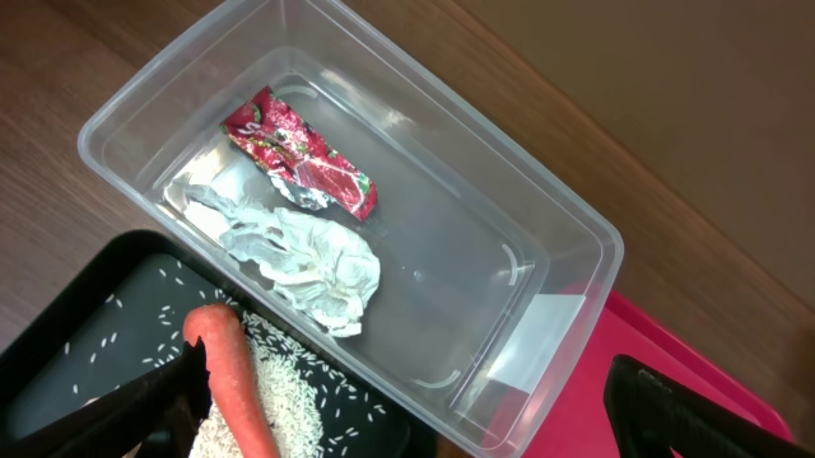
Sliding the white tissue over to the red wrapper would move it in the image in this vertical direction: up.
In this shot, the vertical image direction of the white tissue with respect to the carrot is up.
